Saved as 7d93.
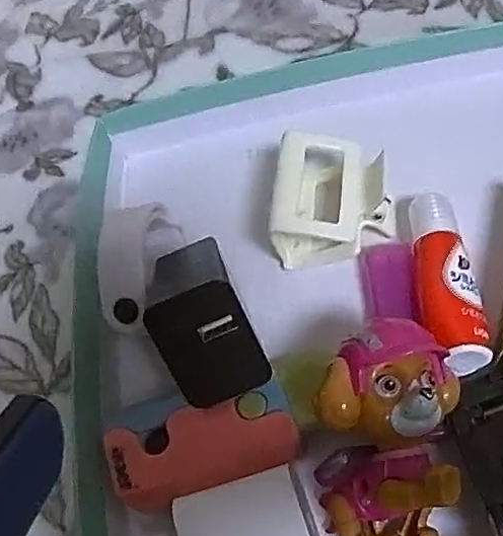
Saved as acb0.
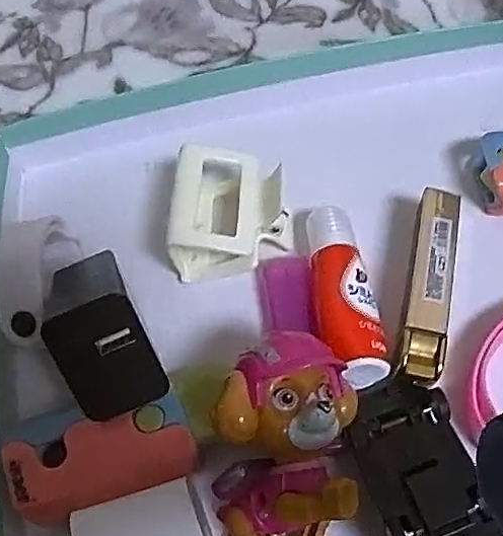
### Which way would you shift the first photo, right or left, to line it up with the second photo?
left

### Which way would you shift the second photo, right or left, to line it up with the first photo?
right

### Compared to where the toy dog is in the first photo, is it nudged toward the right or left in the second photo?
left

